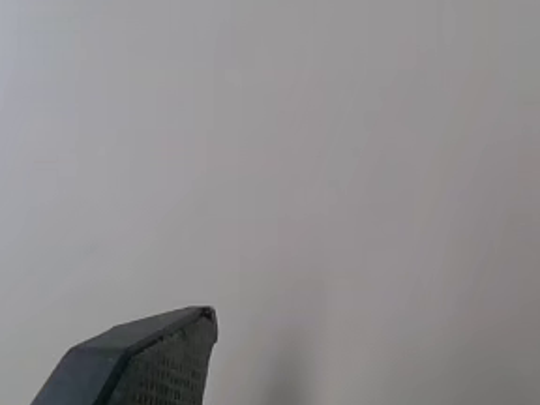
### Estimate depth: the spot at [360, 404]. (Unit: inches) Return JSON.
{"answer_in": 4.6}

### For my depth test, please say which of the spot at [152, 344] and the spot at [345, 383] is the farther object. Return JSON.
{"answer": "spot at [345, 383]"}

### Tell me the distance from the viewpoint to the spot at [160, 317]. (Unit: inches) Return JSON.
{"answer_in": 3.7}

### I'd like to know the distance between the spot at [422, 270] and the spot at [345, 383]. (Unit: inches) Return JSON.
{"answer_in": 1.1}

